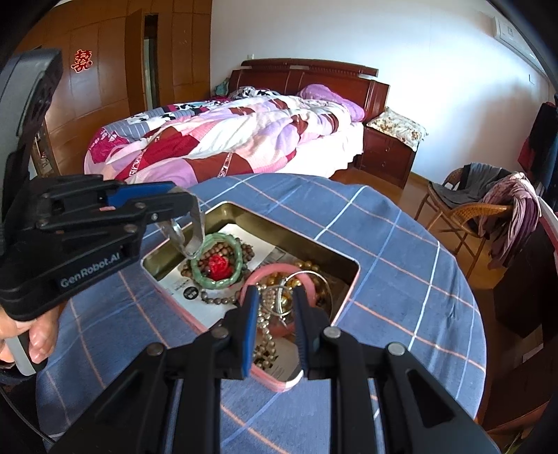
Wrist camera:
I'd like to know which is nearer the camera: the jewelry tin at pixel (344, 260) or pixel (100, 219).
Pixel (100, 219).
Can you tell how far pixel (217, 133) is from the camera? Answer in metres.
0.765 m.
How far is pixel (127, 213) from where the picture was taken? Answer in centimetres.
9.4 cm.
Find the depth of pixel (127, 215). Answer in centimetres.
9.3 cm.
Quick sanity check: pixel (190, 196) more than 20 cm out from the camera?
No.
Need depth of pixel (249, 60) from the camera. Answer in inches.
81.8 in.
